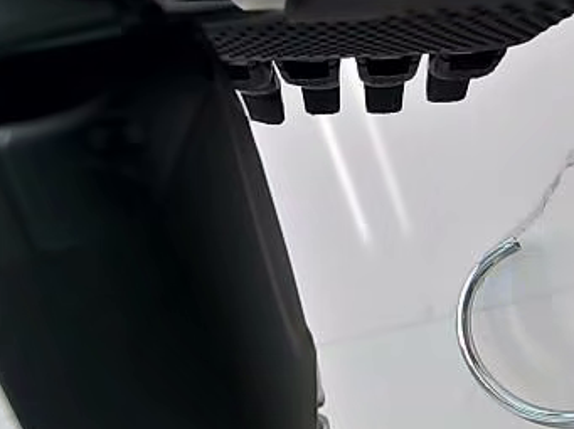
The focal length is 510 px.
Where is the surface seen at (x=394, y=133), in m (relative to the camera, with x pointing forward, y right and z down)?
(0.712, 0.156, -0.116)

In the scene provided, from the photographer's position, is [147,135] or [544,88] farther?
[544,88]

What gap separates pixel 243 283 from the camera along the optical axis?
0.211 ft

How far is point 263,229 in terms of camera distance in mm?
70

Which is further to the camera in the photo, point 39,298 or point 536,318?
point 536,318

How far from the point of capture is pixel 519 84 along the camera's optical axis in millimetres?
626

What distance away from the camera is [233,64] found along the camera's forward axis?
0.091 metres

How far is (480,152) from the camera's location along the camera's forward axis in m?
0.654

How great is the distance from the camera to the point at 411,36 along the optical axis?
74mm

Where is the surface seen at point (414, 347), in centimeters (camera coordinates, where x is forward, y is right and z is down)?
(71.0, 18.4, 18.9)

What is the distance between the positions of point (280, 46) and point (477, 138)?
0.636m

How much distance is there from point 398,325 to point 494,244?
180mm

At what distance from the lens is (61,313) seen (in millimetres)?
57

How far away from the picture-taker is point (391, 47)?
0.263 feet

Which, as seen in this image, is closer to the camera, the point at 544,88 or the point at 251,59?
the point at 251,59

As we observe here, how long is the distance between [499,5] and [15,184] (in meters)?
0.058

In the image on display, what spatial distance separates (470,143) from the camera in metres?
0.660

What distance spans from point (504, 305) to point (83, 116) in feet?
2.247

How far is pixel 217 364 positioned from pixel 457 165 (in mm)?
659

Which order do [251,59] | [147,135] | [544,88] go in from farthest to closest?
[544,88] → [251,59] → [147,135]

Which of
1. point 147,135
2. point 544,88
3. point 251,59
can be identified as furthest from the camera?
point 544,88

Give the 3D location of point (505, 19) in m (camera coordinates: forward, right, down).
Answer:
(0.065, 0.030, -0.026)

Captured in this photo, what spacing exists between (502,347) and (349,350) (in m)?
0.223
